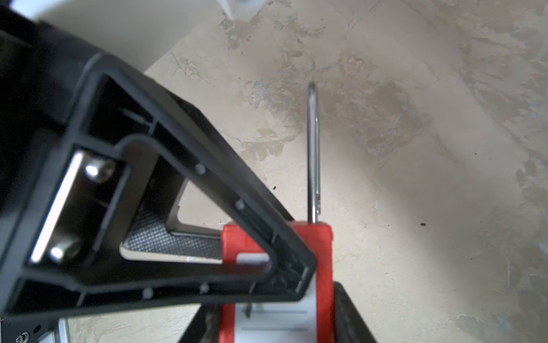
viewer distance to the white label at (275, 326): 8 centimeters.
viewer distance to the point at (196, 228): 12 centimeters.
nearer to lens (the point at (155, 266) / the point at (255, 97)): The point at (155, 266).
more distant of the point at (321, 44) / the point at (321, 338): The point at (321, 44).
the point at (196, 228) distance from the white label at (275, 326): 6 centimeters.
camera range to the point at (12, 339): 30 centimeters.
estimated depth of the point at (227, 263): 8 centimeters.
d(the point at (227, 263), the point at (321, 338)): 4 centimeters.
